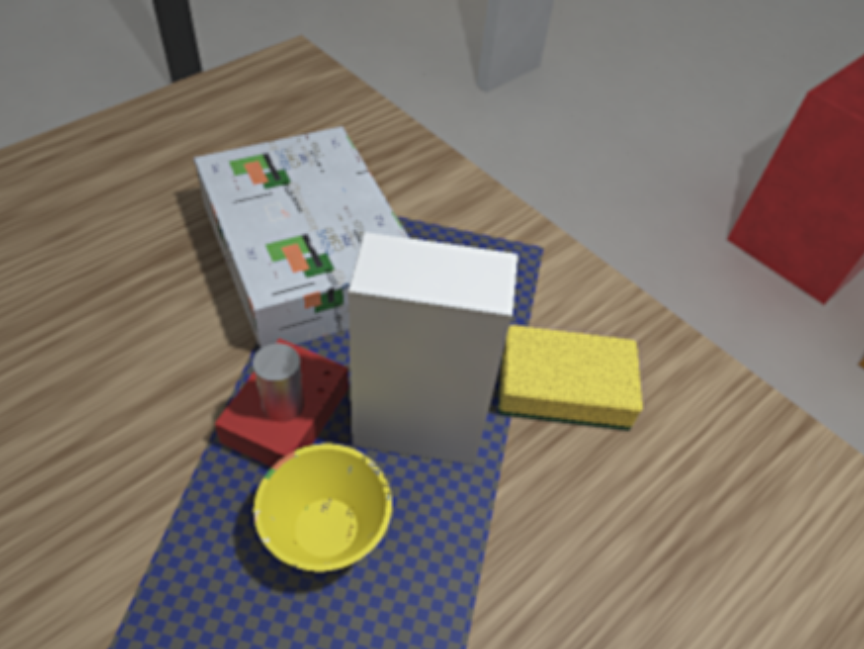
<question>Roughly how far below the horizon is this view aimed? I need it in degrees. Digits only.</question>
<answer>51</answer>
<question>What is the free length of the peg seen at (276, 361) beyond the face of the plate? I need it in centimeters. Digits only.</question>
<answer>5.4</answer>
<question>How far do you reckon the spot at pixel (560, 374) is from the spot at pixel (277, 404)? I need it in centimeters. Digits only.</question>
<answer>21.8</answer>
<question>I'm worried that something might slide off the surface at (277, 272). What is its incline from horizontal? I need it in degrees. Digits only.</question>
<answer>0</answer>
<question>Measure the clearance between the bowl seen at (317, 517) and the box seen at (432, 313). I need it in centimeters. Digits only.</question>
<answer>2.4</answer>
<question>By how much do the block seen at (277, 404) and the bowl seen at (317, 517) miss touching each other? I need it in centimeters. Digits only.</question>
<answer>0.9</answer>
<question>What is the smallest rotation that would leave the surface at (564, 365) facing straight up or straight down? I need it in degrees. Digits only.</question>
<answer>0</answer>
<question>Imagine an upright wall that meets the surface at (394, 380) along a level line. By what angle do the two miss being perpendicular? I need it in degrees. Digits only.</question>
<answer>90</answer>
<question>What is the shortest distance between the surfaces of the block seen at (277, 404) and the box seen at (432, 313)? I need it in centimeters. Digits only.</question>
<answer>1.4</answer>
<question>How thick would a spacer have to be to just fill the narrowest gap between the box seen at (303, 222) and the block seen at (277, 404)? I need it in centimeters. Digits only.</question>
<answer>1.0</answer>
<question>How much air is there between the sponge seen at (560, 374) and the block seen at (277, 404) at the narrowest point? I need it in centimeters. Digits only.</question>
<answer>12.2</answer>
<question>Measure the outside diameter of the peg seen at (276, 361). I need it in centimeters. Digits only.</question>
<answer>3.1</answer>
